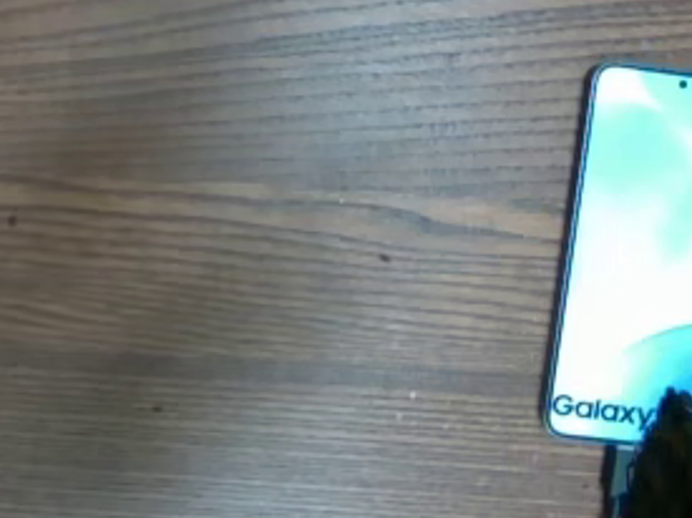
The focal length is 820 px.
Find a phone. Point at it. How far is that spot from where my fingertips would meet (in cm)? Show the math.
Where the fingertips would meet: pixel (252, 454), depth ≈ 9.5 cm
Phone: pixel (675, 124), depth ≈ 33.8 cm
Ahead = object depth - fingertip depth = 33.8 - 9.5 = 24.3 cm
Right of the fingertips ≈ 17.3 cm
Down from the fingertips ≈ -5.1 cm
Total distance = sqrt(ahead^2 + right^2 + down^2) = sqrt(24.3^2 + 17.3^2 + (-5.1)^2) = 30.3 cm
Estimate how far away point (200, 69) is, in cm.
34.1
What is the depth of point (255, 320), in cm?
34.6
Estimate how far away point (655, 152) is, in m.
0.339
